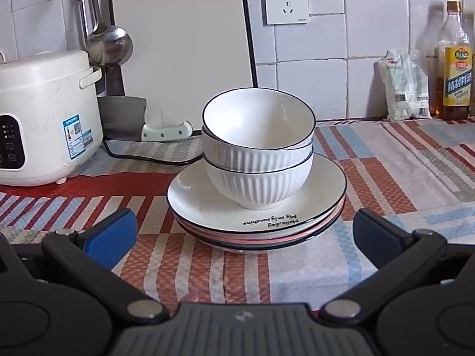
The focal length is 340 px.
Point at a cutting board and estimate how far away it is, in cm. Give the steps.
Position in the image: (181, 7)
Edge pixels: (133, 48), (250, 31)
Span in pixels = √((250 - 133)² + (48 - 31)²) = 118 px
Real span ≈ 23.0 cm
Distance from the camera = focal length × real span / span in pixels = 340 × 23.0 / 118 = 66.3 cm
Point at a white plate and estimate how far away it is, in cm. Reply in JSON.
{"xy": [193, 197], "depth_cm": 35.8}
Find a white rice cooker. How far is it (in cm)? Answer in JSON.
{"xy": [33, 109], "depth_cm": 43.6}
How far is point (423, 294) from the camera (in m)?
0.058
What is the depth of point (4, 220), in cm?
39.9
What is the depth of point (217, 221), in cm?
32.2
